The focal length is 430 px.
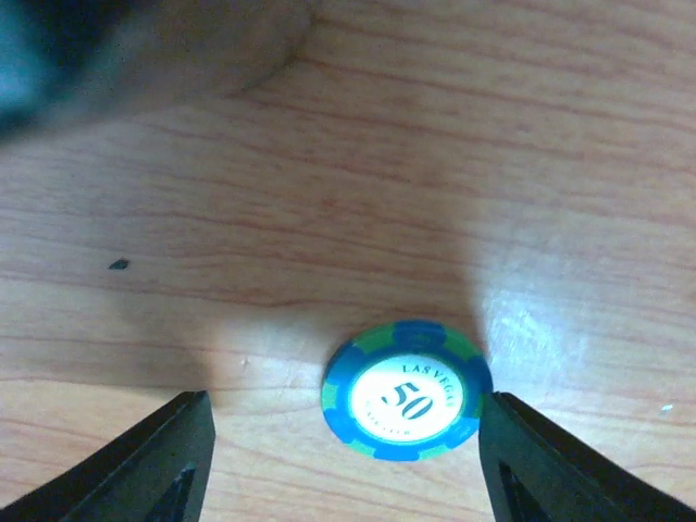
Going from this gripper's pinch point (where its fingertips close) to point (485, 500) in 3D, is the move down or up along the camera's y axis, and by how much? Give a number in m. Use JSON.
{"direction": "down", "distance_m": 0.032}

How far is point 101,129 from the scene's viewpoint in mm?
76

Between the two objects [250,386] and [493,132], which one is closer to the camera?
[493,132]

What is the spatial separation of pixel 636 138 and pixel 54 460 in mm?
152

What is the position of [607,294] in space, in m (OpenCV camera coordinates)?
(0.057, 0.007, 0.091)

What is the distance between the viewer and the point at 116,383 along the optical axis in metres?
0.099

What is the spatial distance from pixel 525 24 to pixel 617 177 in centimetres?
3.4

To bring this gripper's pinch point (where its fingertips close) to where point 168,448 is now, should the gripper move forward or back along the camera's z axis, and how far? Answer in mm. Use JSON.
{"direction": "back", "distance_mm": 21}

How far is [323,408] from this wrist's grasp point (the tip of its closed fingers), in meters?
0.007

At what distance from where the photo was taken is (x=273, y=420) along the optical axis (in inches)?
4.09

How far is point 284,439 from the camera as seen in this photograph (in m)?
0.107

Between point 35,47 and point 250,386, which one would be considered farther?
point 250,386

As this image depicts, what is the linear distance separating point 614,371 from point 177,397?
0.098 meters

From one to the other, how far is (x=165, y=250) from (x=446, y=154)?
2.28 inches

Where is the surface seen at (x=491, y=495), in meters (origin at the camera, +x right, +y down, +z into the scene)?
(0.032, 0.051, 0.092)

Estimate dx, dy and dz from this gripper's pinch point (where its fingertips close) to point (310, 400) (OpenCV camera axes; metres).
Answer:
(-0.009, -0.001, 0.006)

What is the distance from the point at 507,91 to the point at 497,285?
0.125ft

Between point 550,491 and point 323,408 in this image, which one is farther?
point 323,408

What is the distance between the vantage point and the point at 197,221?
0.083m

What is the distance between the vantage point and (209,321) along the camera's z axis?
9.2cm

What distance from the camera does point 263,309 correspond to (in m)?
0.091

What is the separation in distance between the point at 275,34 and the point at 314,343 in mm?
61

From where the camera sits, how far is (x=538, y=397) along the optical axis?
0.335 feet

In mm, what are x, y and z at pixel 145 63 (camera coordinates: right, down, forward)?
(-34, -34, 71)

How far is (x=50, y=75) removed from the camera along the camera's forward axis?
0.072 m
